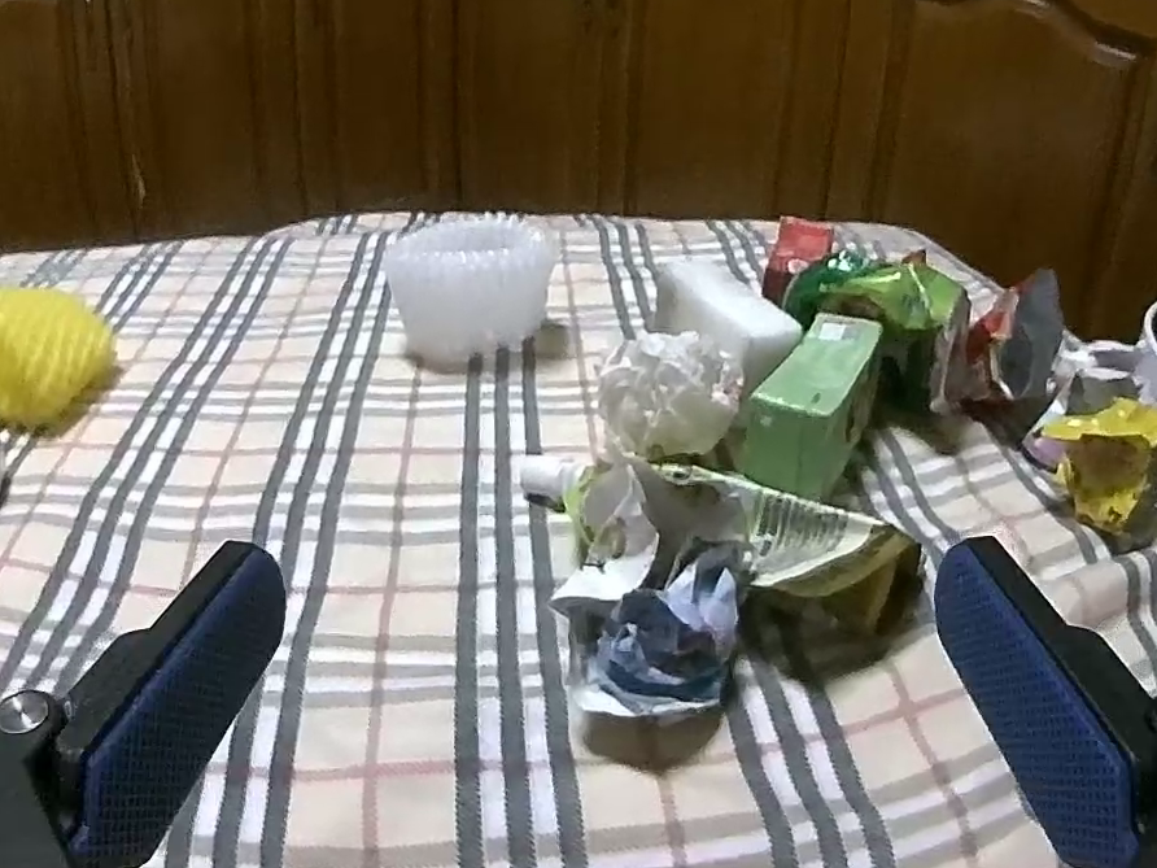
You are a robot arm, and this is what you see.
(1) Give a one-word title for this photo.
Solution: Clutter
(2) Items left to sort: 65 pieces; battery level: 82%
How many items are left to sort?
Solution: There are 65 pieces left to sort.
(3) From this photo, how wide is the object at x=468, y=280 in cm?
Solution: 7.8 cm
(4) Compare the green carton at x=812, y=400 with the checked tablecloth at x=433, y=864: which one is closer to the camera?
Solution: The checked tablecloth
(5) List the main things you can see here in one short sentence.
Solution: There are crumpled papers and wrappers, a green box, a white block, a squeezed pouch, and white and yellow foam-like items on a plaid cloth.
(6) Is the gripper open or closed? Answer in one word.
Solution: Open
